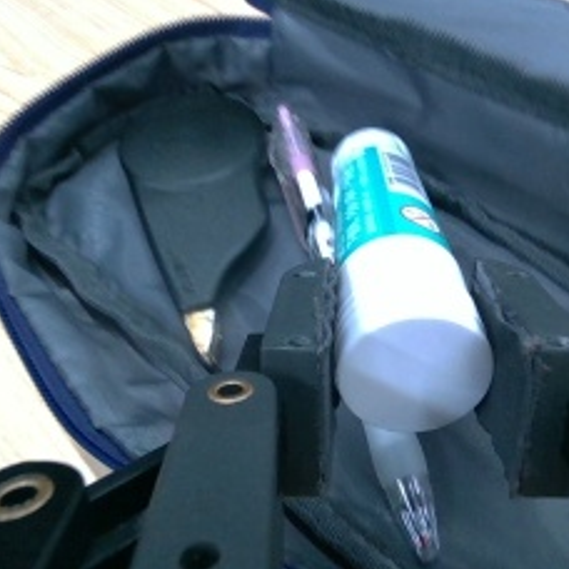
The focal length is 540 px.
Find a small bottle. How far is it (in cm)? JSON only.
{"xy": [413, 343], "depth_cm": 8.4}
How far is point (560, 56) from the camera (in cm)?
14.6
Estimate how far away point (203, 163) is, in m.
0.17
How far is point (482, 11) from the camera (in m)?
0.18
